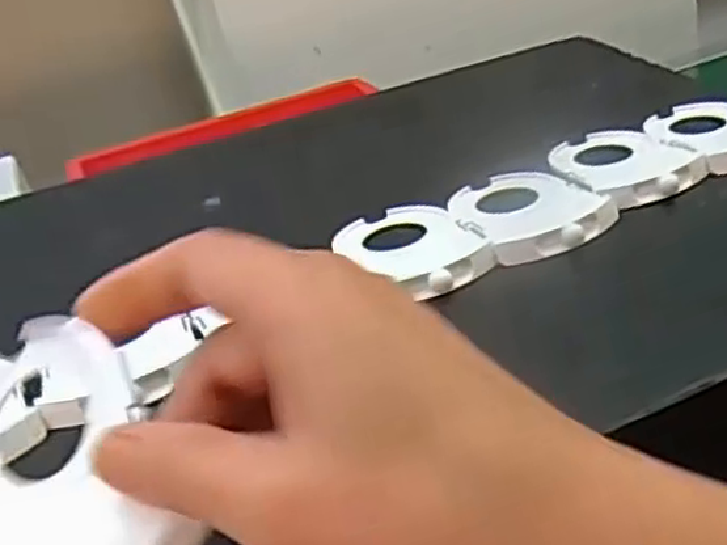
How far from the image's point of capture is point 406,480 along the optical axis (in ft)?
0.57

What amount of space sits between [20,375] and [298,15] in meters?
0.94

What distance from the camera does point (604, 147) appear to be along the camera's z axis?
43.1 cm

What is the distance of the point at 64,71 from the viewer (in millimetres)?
1763

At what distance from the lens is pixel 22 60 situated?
68.70 inches

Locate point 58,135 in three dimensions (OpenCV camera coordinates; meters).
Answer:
(-0.552, -0.251, 1.836)

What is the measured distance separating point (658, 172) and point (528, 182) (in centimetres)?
6.2

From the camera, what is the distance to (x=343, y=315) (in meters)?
0.19

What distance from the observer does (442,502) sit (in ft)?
0.57

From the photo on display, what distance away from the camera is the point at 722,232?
35.6 cm

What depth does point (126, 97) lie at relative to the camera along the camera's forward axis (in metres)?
1.80

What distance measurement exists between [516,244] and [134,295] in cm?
17.2

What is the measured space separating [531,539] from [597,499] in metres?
0.02

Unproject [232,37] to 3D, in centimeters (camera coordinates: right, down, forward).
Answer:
(-15.0, -28.8, 117.3)

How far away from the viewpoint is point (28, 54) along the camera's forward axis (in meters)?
1.74

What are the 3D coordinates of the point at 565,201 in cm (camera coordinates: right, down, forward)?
(9.0, -3.1, 37.9)

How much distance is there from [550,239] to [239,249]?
0.580 feet
